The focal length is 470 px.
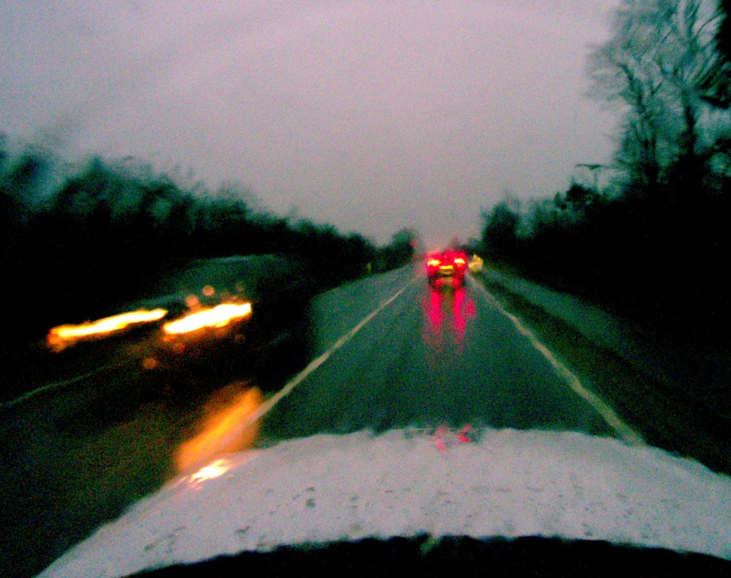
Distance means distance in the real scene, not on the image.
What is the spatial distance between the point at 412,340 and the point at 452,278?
13.4 metres

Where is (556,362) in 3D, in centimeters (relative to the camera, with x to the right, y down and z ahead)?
(267, 101, 629)

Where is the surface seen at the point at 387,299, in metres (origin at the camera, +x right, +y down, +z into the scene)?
(0.77, 0.33, 14.67)

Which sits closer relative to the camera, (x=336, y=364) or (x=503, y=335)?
(x=336, y=364)

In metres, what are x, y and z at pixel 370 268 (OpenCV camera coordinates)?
(0.68, -1.61, 37.76)

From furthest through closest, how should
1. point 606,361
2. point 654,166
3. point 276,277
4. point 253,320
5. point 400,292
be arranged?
point 654,166, point 400,292, point 276,277, point 253,320, point 606,361

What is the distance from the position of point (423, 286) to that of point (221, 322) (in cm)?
1446

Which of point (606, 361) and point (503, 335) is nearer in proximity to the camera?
point (606, 361)

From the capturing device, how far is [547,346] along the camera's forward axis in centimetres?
711

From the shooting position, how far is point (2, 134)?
22450 millimetres

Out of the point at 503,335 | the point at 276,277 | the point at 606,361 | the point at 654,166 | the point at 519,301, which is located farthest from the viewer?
the point at 654,166

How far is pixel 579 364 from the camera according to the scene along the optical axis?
6322 mm

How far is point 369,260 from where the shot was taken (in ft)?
124

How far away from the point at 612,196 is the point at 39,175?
137ft

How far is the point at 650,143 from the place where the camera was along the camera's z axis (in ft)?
116

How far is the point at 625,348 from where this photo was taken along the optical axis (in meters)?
7.45

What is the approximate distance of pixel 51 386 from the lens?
7.16m

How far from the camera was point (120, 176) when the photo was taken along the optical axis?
31128 mm

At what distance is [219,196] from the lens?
47217 mm

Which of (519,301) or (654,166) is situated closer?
(519,301)

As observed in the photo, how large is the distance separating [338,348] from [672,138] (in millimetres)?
29824

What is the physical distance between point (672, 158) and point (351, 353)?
3017 cm

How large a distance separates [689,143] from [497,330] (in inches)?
1189
